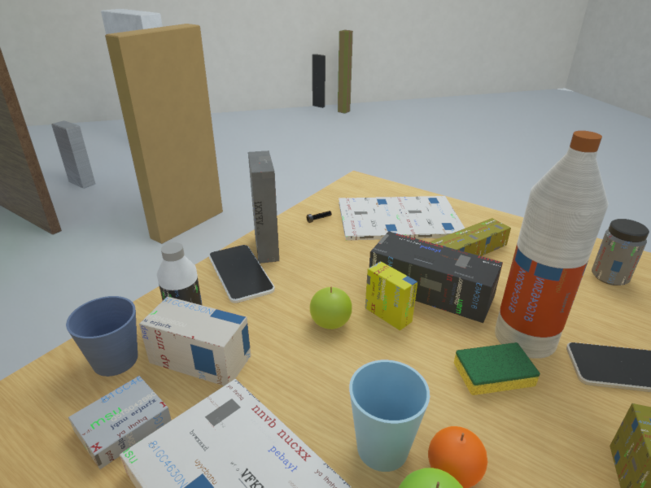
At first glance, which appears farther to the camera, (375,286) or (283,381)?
(375,286)

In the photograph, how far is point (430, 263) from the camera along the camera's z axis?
746 millimetres

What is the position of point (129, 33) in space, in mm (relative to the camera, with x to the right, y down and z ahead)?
(-701, -754, 1693)

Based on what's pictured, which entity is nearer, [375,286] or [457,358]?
[457,358]

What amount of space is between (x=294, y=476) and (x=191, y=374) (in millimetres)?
222

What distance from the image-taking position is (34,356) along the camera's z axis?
1516mm

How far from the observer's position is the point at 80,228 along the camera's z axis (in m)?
2.214

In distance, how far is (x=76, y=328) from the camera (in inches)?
24.61

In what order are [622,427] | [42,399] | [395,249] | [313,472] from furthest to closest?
[395,249] → [42,399] → [622,427] → [313,472]

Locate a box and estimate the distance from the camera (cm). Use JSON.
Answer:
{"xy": [196, 340], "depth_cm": 59.3}

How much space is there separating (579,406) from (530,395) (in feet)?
0.191

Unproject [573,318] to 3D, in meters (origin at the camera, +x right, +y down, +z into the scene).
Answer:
(0.389, 0.117, 0.742)

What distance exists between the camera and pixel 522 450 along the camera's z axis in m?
0.544

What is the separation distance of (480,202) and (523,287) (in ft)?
6.370

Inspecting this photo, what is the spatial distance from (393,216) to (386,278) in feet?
1.075

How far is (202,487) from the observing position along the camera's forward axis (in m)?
0.470

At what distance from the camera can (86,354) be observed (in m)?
0.608

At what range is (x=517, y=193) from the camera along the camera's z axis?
8.407 ft

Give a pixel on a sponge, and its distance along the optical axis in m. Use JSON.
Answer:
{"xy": [495, 368], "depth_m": 0.618}
